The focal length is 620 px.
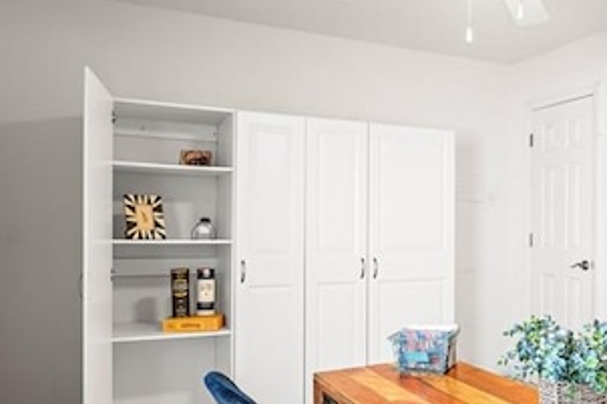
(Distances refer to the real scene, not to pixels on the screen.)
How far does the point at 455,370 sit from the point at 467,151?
9.53 ft

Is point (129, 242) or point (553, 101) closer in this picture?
point (129, 242)

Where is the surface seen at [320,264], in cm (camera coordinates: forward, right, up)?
(376, 12, -38)

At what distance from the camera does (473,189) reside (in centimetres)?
464

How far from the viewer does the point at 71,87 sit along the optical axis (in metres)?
3.84

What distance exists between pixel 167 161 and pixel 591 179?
269cm

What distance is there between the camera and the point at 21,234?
147 inches

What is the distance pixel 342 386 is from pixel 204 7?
2714 millimetres

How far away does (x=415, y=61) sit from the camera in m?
4.52

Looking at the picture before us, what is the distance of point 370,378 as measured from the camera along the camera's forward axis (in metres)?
1.97

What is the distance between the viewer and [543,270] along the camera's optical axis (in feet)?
14.0

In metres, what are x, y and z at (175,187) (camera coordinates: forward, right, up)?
(3.96, -0.74, 0.08)

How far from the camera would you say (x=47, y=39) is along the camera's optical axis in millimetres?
3814

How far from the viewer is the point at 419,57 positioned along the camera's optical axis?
4528mm

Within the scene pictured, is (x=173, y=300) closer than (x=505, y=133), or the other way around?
(x=173, y=300)

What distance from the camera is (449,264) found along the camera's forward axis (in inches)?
158

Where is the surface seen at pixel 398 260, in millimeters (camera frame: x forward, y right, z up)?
(3913, 622, -374)

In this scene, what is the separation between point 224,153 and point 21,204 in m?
1.10

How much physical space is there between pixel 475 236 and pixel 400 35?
1.60 m

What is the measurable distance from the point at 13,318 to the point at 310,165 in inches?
71.4

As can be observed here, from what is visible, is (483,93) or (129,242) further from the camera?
(483,93)
